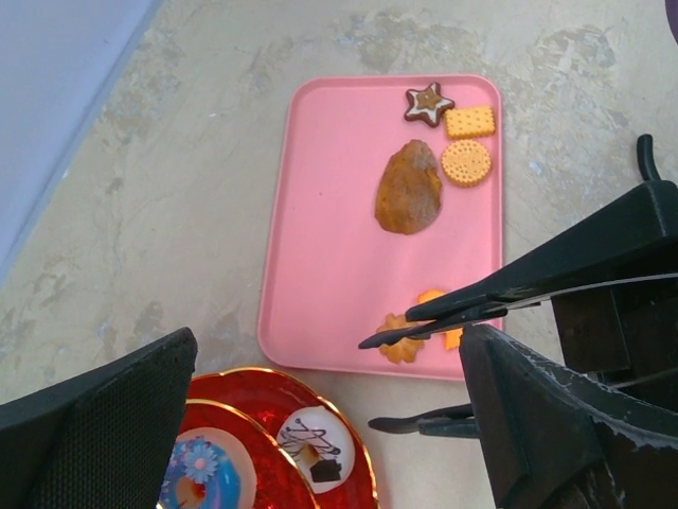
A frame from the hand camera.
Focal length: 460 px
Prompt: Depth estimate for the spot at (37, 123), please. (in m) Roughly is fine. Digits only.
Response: 0.53

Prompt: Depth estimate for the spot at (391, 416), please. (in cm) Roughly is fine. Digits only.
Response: 40

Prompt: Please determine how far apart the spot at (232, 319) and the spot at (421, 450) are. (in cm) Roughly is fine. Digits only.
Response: 21

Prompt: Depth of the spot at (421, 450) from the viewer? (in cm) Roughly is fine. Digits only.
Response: 38

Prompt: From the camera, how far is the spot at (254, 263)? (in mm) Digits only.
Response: 462

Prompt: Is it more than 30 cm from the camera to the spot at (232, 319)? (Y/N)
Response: Y

